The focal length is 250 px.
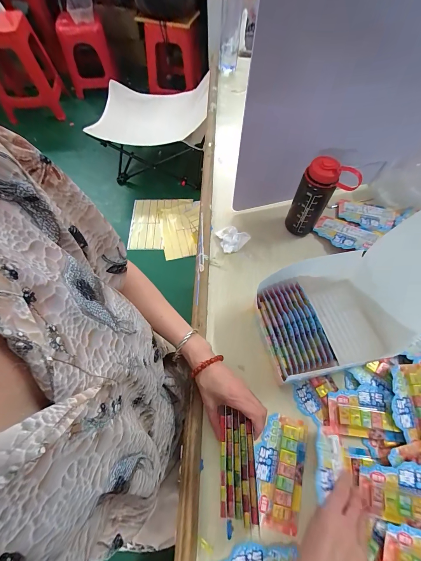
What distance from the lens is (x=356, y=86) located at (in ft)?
1.245

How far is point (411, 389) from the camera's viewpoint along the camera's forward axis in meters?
0.399

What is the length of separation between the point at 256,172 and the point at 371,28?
1.913 ft

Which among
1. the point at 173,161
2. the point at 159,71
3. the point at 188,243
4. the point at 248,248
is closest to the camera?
the point at 248,248

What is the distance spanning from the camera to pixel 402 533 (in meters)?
0.326

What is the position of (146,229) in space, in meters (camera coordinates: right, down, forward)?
(-0.351, -0.285, 1.436)

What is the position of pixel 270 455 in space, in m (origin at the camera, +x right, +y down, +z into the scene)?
(0.095, 0.274, 0.386)

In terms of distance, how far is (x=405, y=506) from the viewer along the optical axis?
332 mm

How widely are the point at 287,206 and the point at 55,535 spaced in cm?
64.4

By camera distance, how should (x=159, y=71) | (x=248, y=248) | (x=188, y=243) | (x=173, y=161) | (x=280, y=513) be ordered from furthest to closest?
(x=159, y=71)
(x=173, y=161)
(x=188, y=243)
(x=248, y=248)
(x=280, y=513)

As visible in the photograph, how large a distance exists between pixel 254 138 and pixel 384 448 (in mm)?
736

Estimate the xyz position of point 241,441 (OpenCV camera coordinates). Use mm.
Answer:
(47, 237, 365)

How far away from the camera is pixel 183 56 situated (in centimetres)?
178.8

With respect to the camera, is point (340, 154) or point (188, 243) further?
point (188, 243)

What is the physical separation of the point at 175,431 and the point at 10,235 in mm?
376

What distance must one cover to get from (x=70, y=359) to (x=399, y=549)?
482 millimetres

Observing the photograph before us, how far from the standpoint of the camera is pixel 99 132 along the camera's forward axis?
1572mm

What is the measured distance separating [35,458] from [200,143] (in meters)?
1.433

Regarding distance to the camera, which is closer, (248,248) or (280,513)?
(280,513)

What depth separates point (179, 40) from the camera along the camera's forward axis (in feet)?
5.399

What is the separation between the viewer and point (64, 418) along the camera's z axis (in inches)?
6.24

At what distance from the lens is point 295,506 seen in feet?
1.156

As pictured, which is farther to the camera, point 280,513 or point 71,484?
point 280,513
